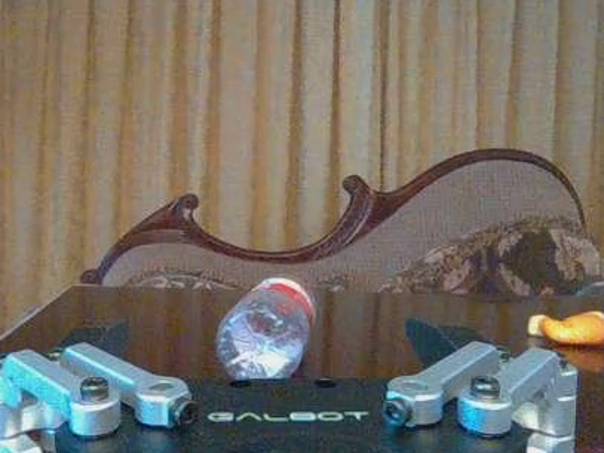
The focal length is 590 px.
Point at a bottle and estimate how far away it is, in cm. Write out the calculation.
Pixel: (266, 330)
Edge pixels: (218, 329), (309, 329)
Size in pixels = 309 - 218 = 91 px
Actual size ~ 7.0 cm
Depth = focal length * actual size / size in pixels = 590 * 7.0 / 91 = 45.4 cm
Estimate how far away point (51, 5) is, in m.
2.449
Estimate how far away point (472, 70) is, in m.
2.547
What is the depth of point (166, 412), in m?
0.151
